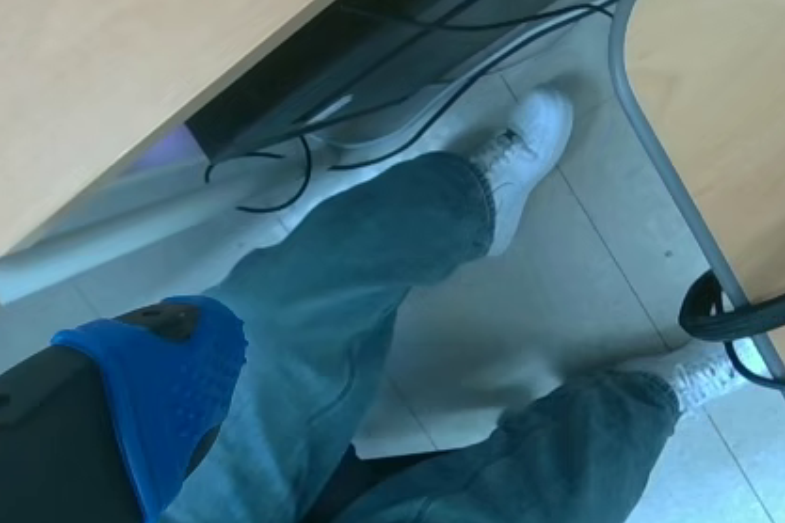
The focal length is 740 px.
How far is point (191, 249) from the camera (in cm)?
131.4
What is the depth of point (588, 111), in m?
1.105
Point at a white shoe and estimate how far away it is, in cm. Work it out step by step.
Location: (518, 158)
Opposite edges: (482, 147), (539, 181)
Size in pixels = sqrt((539 - 482)^2 + (181 - 147)^2) = 66 px
Physical size ≈ 9.6 cm
Depth = focal length * physical size / size in pixels = 740 * 9.6 / 66 = 107.6 cm
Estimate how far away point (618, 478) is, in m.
0.909
